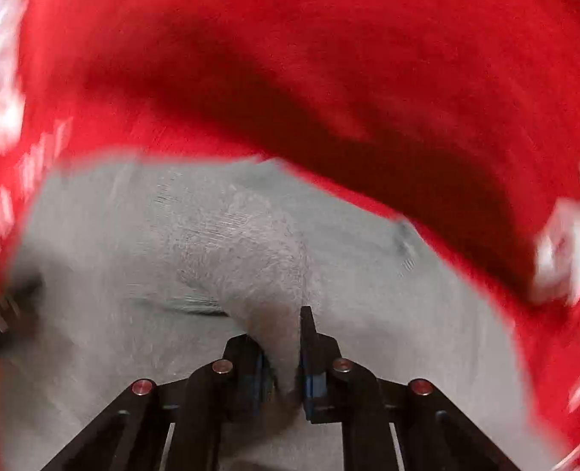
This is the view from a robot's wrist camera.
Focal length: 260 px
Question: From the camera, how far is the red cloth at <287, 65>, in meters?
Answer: approx. 0.130 meters

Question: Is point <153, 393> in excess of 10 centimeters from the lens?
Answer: no

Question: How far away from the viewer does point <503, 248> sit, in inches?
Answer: approx. 7.1 inches

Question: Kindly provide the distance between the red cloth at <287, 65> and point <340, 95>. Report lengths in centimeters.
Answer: approx. 3.6 centimeters

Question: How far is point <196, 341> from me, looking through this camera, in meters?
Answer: approx. 0.139 meters

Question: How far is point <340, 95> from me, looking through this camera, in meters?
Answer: approx. 0.138 meters

